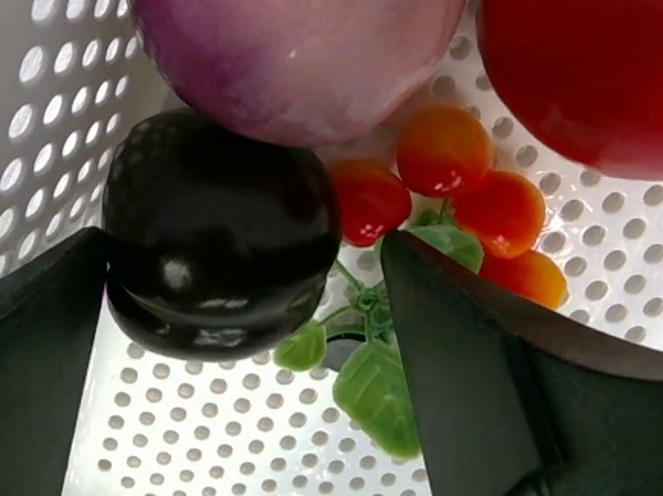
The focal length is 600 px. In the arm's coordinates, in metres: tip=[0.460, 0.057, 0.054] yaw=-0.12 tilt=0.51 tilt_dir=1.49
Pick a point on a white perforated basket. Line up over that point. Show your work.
White perforated basket: pixel (55, 28)
Going straight down, the gripper lands at: (248, 247)
Error right in the picture ≈ -0.035 m
Error up in the picture ≈ 0.056 m
Picture right, in the arm's axes = (cos(yaw), sin(yaw)) = (cos(-0.12), sin(-0.12)) = (0.993, -0.120)
Picture up, in the arm's axes = (-sin(yaw), cos(yaw)) = (0.120, 0.993)
Move = error right × picture right + error up × picture up = -0.035 × (0.993, -0.120) + 0.056 × (0.120, 0.993) = (-0.028, 0.060) m
Target = tip + move = (0.460, 0.057) + (-0.028, 0.060) = (0.432, 0.117) m
Distance to move = √((-0.028)² + 0.060²) = 0.066 m
Lined up before moving (within 0.02 m)? 0.066 ≥ 0.02, so no
